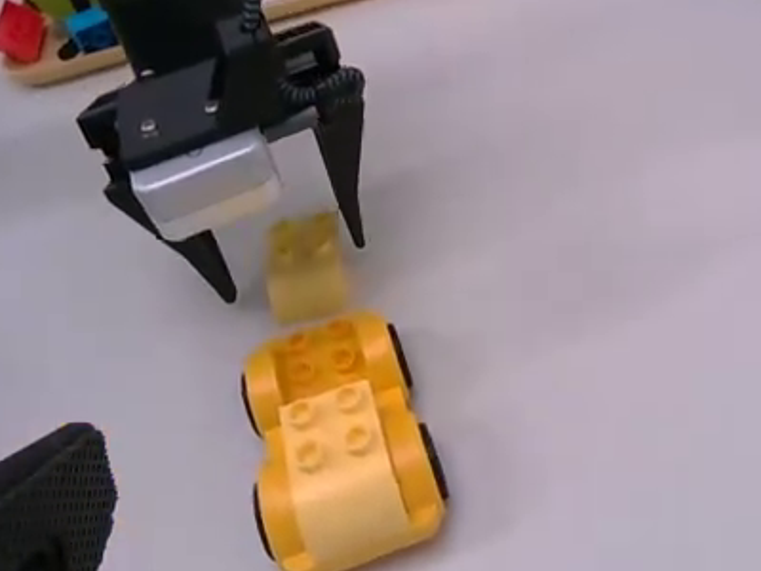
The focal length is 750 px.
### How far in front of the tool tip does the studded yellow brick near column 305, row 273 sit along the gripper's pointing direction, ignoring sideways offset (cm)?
Looks like 21 centimeters.

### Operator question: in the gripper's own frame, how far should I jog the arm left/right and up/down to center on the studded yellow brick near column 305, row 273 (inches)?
It's 3 inches left and 4 inches down in the gripper's frame.

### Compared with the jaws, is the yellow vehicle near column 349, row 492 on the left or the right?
Left, that's it.

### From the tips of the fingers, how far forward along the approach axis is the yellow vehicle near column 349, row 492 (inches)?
That'd be 4 inches.

